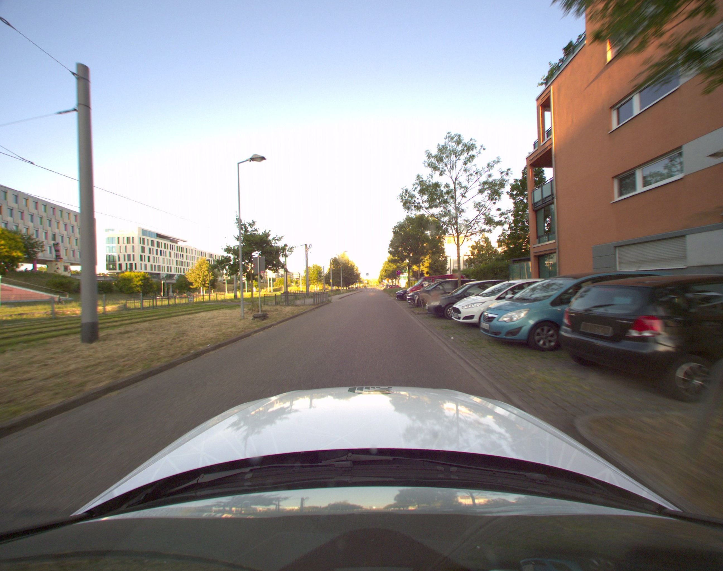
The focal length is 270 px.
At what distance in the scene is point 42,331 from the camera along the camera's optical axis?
9379mm

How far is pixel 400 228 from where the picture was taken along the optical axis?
2626cm

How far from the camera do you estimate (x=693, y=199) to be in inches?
325

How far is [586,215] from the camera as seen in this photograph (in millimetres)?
12441

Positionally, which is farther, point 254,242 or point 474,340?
point 254,242

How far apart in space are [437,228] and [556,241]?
6.23 meters

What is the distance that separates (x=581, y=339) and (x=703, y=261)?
800cm

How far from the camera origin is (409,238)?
27.6 m

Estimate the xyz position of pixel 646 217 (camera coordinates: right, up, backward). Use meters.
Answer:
(10.02, 2.35, -9.70)

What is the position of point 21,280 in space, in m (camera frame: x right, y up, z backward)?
(-63.58, 0.63, -49.79)

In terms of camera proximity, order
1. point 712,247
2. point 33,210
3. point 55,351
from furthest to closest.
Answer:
point 33,210 → point 712,247 → point 55,351

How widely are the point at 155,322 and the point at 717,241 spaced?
1918 cm

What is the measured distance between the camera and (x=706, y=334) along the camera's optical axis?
10.6 feet

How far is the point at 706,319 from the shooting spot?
3.22 metres

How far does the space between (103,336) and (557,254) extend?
19.3m

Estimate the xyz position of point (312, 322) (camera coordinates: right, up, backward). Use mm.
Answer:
(-2280, -1602, -11348)

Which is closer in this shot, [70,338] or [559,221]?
[70,338]

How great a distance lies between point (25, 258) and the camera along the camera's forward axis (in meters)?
48.7

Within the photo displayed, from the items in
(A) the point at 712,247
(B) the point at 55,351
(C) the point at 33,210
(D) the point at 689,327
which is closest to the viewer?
(D) the point at 689,327

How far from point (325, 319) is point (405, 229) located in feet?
53.3

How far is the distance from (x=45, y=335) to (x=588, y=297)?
14.6 meters

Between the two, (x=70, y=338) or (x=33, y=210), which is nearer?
(x=70, y=338)

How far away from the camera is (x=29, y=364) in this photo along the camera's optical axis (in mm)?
5331
